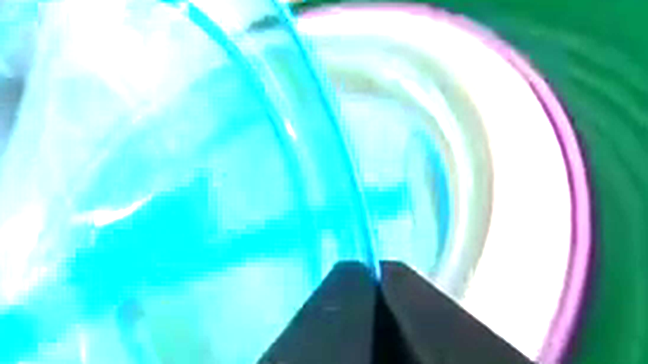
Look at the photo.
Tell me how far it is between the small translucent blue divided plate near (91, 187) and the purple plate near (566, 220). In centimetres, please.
11.2 cm
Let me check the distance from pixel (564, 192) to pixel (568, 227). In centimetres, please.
1.0 cm
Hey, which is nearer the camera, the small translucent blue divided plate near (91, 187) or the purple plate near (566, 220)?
the small translucent blue divided plate
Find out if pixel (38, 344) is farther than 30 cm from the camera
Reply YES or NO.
NO
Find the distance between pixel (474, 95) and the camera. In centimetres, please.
22.1 cm
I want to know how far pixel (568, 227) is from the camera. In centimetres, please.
18.6 cm
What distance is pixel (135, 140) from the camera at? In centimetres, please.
14.2 cm
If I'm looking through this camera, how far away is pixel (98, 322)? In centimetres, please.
14.0 cm
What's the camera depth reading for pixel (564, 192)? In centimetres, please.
19.1 cm
